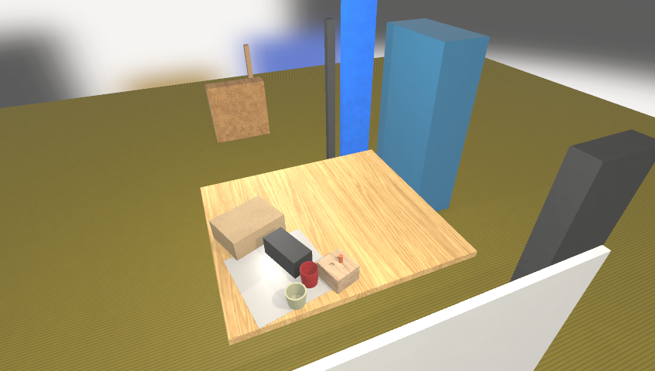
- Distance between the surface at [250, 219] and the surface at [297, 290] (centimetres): 32 centimetres
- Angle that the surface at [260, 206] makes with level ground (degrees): 0 degrees
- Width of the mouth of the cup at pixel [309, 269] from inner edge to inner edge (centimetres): 5 centimetres
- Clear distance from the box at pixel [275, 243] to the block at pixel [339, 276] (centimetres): 4 centimetres
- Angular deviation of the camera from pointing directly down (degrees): 55 degrees
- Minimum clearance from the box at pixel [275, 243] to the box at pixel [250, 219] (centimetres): 4 centimetres
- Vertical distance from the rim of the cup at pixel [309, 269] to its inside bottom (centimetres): 6 centimetres
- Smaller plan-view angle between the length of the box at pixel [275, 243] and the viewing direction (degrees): 44 degrees
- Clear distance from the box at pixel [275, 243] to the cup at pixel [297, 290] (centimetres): 6 centimetres
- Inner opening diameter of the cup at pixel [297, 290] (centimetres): 5 centimetres
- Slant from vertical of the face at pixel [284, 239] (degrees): 90 degrees
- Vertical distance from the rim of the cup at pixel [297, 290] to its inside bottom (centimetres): 4 centimetres
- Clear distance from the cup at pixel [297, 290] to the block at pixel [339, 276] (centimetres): 8 centimetres
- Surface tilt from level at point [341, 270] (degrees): 0 degrees
